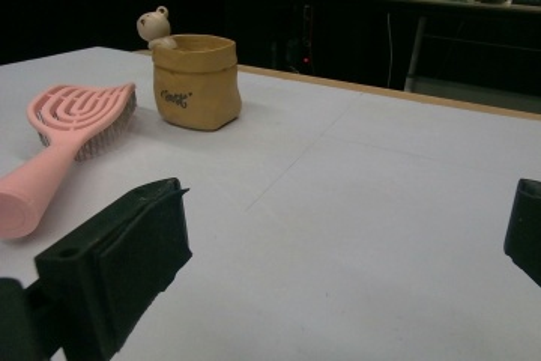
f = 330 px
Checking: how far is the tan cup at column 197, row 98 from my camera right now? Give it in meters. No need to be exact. I'd estimate 0.30 meters.
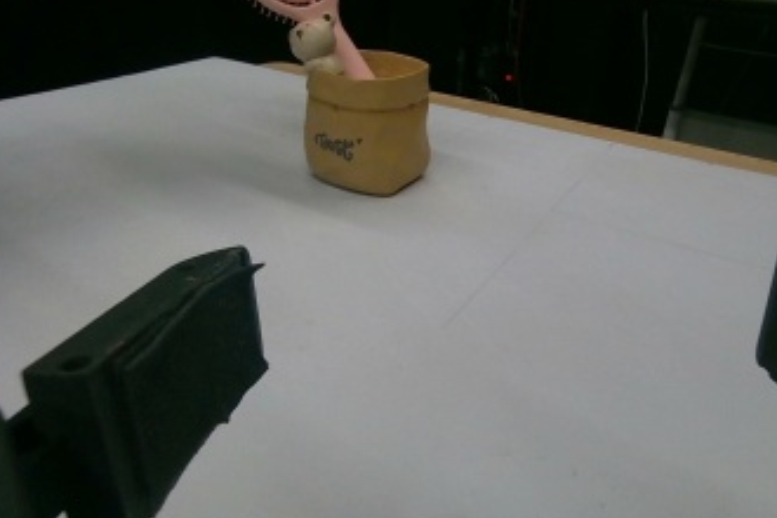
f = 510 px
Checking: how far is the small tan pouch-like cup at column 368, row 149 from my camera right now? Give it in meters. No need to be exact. I'd estimate 0.31 meters.
